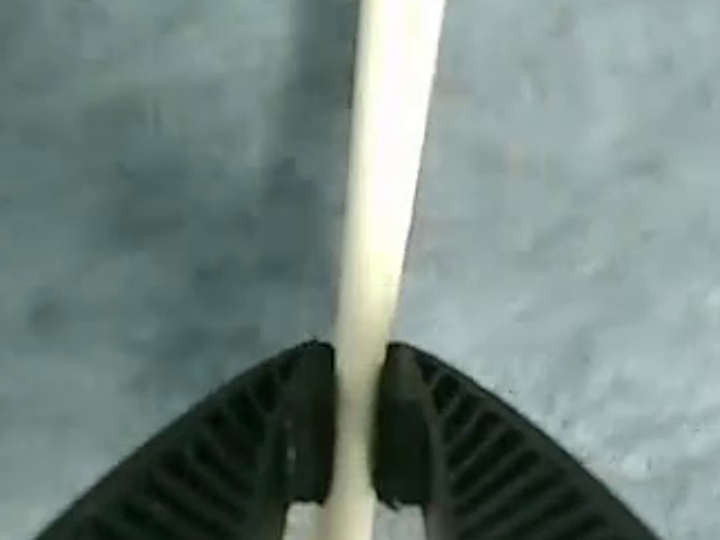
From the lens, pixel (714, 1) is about 0.125 m away.
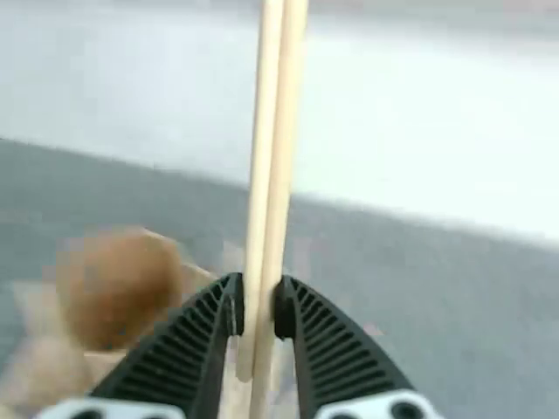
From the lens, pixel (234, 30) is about 0.381 m away.
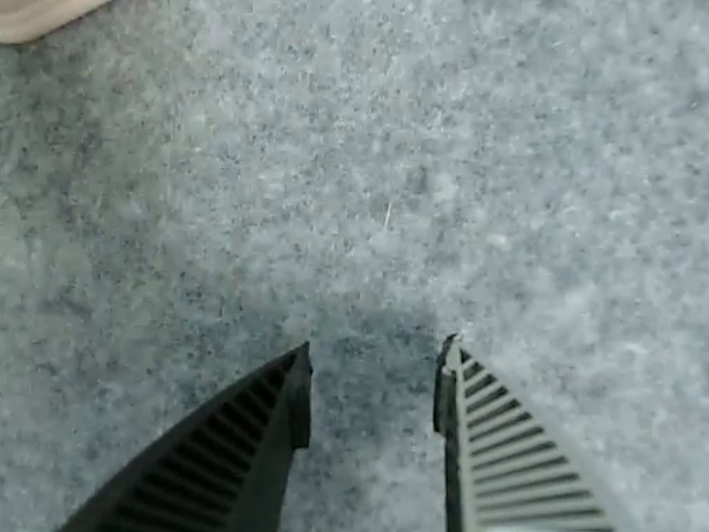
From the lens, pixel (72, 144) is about 0.146 m away.
